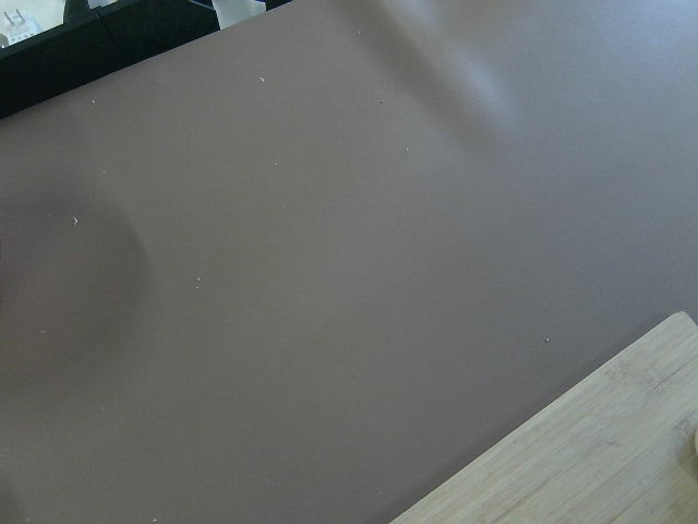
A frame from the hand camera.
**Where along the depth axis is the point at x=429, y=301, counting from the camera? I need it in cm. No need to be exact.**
43 cm

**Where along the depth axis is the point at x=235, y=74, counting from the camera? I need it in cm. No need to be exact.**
50 cm

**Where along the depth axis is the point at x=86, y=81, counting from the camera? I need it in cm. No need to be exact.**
49 cm

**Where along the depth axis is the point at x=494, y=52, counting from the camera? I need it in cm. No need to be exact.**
52 cm

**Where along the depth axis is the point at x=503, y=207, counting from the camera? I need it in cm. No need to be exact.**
47 cm

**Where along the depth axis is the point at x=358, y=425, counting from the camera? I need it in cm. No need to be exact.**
40 cm

